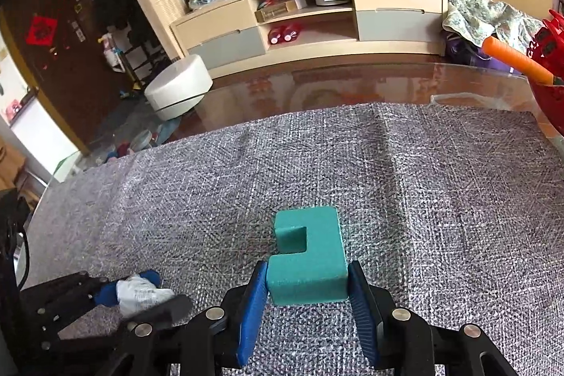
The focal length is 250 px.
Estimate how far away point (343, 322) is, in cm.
12.9
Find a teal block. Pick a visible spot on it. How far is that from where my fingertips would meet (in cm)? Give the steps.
Where the fingertips would meet: pixel (307, 275), depth ≈ 12.9 cm
Teal block: pixel (309, 270), depth ≈ 11.0 cm
Ahead = object depth - fingertip depth = 11.0 - 12.9 = -1.9 cm
Right of the fingertips ≈ 0.1 cm
Down from the fingertips ≈ -0.8 cm
Straight-line distance = √(ahead² + right² + down²) = √((-1.9)² + 0.1² + (-0.8)²) = 2.1 cm
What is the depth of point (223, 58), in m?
1.150
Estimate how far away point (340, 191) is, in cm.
17.8
